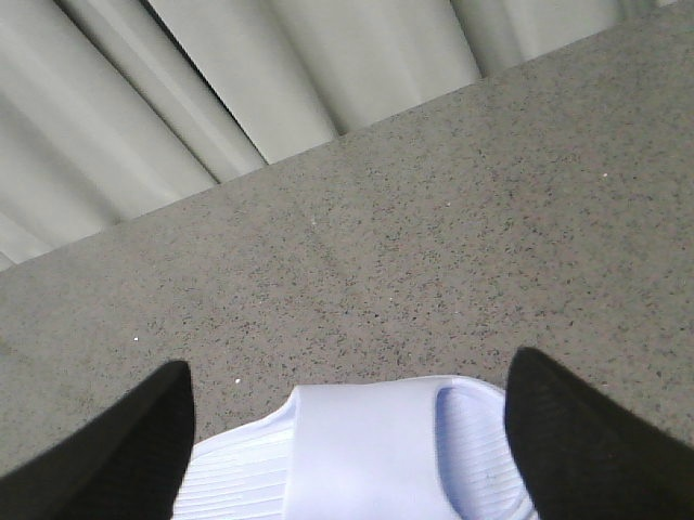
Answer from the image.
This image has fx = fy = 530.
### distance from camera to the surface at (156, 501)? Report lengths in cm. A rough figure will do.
9 cm

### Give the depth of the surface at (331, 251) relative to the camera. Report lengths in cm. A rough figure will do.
47 cm

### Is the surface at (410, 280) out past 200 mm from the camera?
Yes

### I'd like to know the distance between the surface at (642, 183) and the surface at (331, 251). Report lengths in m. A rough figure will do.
0.25 m

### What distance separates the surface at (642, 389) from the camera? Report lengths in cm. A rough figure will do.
28 cm

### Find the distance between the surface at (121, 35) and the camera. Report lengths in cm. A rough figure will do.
55 cm

